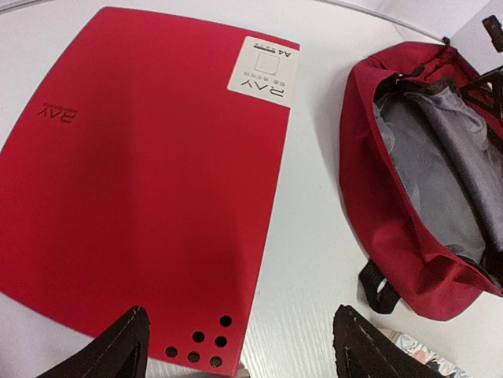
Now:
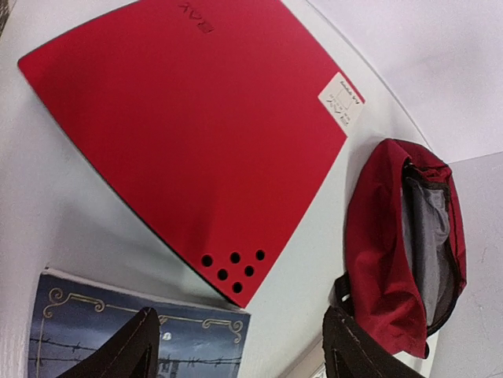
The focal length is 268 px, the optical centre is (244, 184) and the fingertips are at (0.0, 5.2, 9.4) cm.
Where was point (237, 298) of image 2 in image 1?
[221, 370]
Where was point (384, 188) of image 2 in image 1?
[370, 136]
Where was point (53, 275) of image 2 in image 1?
out of view
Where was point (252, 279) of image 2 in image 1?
[229, 347]
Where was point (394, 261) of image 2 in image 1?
[415, 225]
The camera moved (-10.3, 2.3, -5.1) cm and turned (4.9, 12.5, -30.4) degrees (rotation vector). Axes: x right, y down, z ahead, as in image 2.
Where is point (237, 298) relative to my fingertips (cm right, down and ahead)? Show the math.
Same point in image 1: (221, 370)
Lens distortion: too large to triangulate
Depth by eye ≈ 17.6 cm
Right of the camera ≈ -0.5 cm
Down from the camera ≈ 8.0 cm
Offset = (right, down, depth) − fingertips = (-0.5, 8.0, 17.6) − (0.0, 5.2, 9.4) = (-0.5, 2.8, 8.2) cm
If I closed now, would that point be between the fingertips? no
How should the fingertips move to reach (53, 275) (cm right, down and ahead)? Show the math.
Same point in image 1: out of view, so can't triangulate
Depth by eye ≈ 10.6 cm
Right of the camera ≈ -9.7 cm
Down from the camera ≈ 4.6 cm
Offset = (right, down, depth) − fingertips = (-9.7, 4.6, 10.6) − (0.0, 5.2, 9.4) = (-9.7, -0.6, 1.2) cm
If I closed now, would that point be between the fingertips? no
